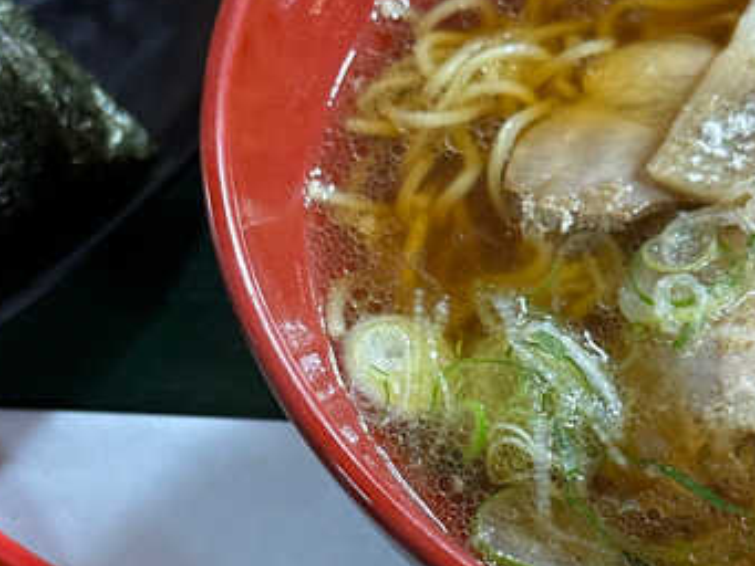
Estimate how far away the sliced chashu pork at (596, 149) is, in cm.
36.5
